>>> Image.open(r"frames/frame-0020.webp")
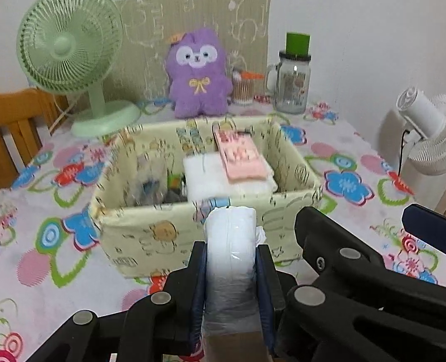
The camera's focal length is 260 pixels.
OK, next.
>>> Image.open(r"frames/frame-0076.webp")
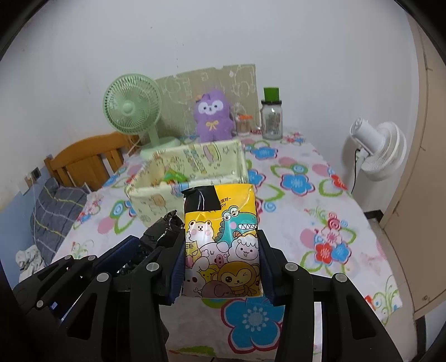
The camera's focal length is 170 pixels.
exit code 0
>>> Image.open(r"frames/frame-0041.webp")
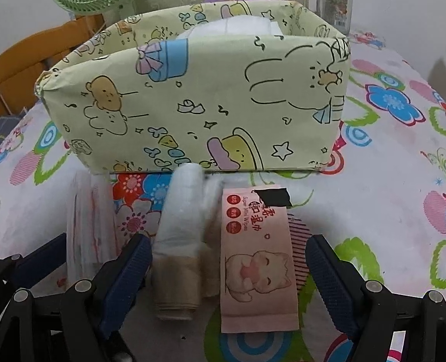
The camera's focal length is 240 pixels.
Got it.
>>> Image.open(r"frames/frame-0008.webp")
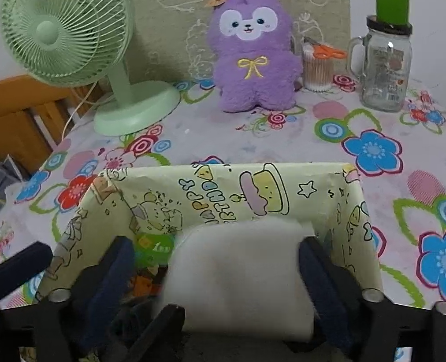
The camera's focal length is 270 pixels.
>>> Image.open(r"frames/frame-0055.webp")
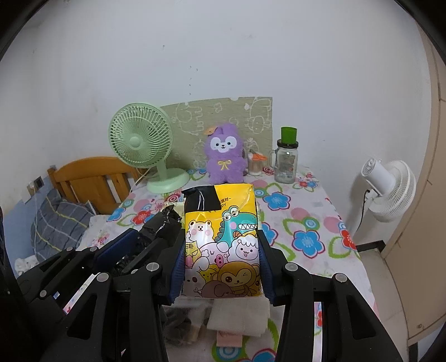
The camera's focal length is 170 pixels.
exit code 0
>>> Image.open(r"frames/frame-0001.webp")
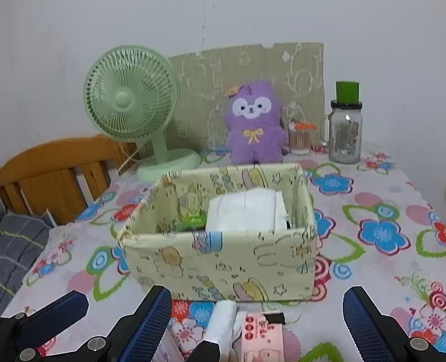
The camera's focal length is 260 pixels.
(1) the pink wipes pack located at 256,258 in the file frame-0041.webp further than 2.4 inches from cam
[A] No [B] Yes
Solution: [B]
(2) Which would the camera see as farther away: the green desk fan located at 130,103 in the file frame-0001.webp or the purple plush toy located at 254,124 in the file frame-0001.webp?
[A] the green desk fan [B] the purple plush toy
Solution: [B]
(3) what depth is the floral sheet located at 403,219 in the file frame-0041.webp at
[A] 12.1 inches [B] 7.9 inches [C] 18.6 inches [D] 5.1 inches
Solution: [D]
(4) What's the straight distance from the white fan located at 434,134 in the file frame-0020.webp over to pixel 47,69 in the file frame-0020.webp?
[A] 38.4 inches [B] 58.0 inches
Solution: [A]
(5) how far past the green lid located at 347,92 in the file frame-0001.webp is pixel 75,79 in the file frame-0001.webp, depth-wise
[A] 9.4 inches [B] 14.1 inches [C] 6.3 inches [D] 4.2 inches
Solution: [A]
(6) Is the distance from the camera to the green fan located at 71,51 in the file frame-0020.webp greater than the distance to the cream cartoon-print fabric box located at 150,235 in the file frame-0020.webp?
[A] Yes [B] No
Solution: [A]
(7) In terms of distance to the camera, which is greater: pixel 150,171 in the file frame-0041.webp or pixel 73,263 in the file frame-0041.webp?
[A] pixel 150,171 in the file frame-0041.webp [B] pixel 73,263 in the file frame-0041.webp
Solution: [A]
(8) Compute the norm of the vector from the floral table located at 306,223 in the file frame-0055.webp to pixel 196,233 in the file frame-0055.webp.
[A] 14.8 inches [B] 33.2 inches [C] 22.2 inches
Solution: [A]
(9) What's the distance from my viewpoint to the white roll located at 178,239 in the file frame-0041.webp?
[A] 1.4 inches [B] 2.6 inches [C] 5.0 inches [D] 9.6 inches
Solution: [C]
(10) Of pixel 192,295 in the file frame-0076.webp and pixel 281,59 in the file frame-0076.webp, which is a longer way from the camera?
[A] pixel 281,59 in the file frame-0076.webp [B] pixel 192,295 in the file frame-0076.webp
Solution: [A]
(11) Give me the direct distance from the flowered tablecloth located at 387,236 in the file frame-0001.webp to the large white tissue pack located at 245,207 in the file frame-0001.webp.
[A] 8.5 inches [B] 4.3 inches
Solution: [A]
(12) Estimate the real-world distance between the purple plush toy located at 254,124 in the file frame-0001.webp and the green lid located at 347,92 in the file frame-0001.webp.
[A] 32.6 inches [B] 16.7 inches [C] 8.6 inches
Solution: [C]
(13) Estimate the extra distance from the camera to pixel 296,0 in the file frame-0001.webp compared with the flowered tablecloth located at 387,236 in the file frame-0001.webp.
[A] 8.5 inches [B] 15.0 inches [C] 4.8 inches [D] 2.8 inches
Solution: [A]
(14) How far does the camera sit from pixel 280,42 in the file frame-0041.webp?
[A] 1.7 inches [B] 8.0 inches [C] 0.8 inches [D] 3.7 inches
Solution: [D]
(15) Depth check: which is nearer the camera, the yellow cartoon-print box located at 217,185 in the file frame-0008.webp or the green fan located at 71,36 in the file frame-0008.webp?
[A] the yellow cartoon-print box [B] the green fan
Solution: [A]
